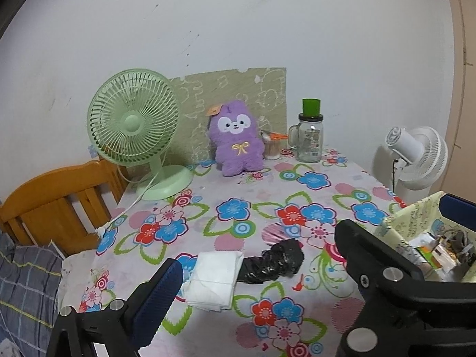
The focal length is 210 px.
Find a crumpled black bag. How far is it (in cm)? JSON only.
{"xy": [273, 266], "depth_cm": 28.0}
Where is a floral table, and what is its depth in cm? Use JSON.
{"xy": [232, 348], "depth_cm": 20.8}
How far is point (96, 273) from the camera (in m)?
0.280
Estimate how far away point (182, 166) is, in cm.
58.7
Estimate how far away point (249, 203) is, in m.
0.454
